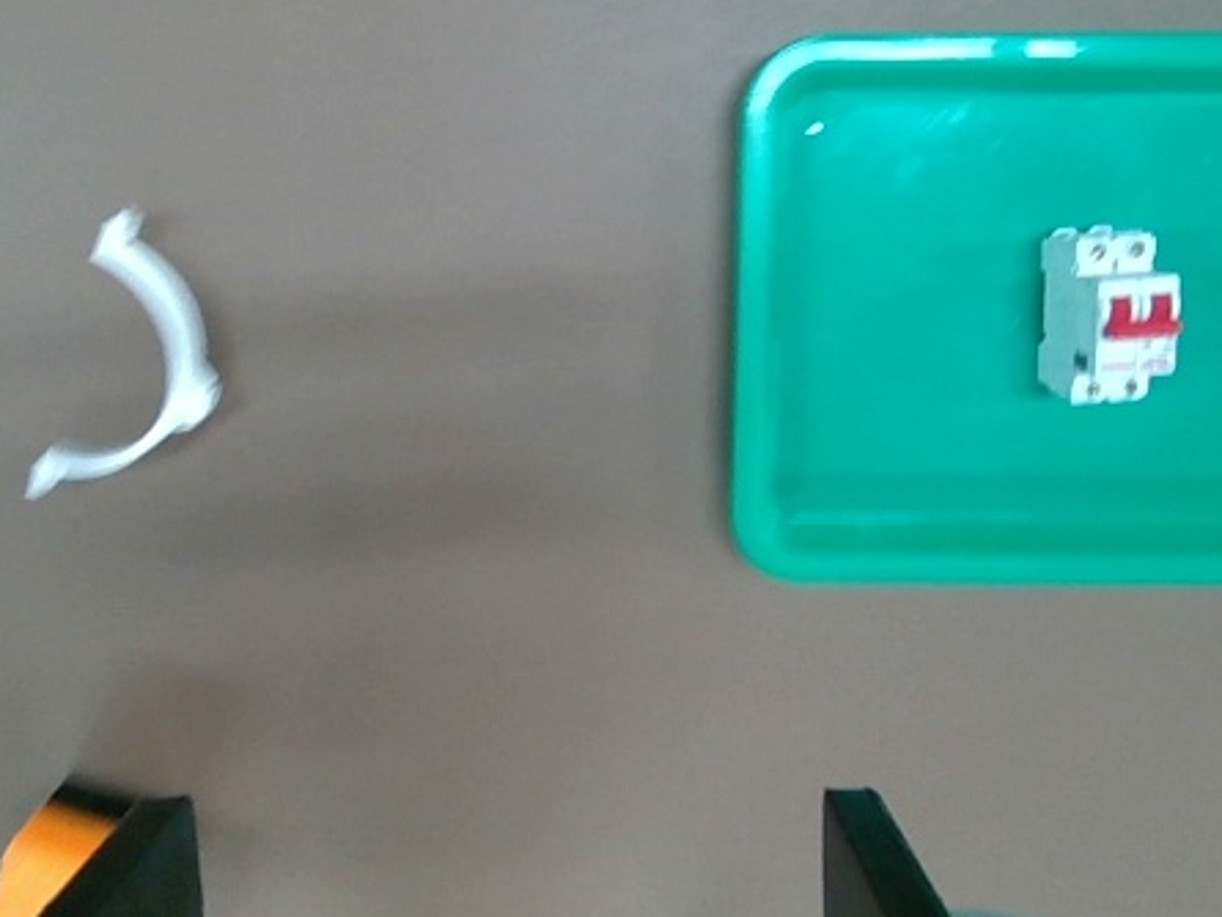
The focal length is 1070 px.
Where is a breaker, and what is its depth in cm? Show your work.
Pixel: (1113, 311)
Edge pixels: (1109, 403), (1113, 232)
Size in the image = sqrt((1113 - 1109)**2 + (403 - 232)**2) = 171 px
Real size ~ 7.8 cm
Distance = focal length * real size / size in the image = 1070 * 7.8 / 171 = 48.8 cm
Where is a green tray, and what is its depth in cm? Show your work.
Pixel: (907, 448)
Edge pixels: (1092, 37), (1092, 580)
Size in the image = 580 - 37 = 543 px
Real size ~ 26.4 cm
Distance = focal length * real size / size in the image = 1070 * 26.4 / 543 = 52.0 cm
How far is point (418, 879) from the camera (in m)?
0.623
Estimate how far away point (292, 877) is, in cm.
62.5
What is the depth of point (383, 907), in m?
0.629
